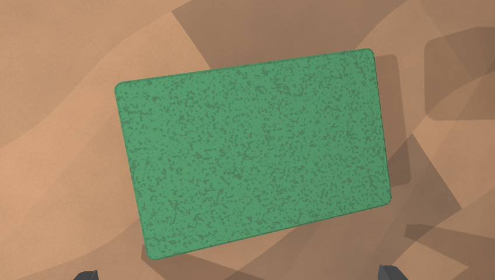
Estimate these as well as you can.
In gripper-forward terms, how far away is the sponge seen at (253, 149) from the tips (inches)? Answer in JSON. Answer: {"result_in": 0.5}
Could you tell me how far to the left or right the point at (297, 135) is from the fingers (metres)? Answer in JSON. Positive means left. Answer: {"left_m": -0.023}
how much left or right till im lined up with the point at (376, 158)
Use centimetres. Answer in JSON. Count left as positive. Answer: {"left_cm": -5.6}
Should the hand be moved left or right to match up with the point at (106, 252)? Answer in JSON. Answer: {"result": "left"}
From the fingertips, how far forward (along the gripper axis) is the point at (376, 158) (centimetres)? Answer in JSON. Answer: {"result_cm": 1.9}
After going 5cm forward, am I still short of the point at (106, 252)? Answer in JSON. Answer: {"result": false}
